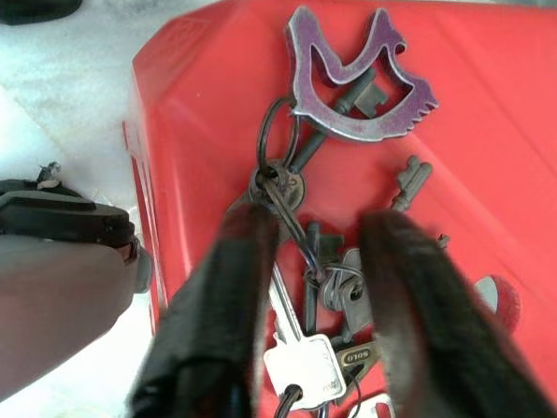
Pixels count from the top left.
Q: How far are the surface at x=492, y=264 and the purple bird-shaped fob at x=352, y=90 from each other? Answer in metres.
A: 0.081 metres
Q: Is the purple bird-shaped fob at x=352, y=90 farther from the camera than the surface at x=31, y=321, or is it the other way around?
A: The surface at x=31, y=321
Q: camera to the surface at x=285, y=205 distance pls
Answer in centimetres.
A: 10.3 centimetres
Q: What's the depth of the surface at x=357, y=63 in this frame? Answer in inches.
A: 4.3 inches
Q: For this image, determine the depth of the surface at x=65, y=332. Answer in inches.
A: 7.8 inches
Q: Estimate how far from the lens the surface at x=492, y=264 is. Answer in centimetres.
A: 13.4 centimetres
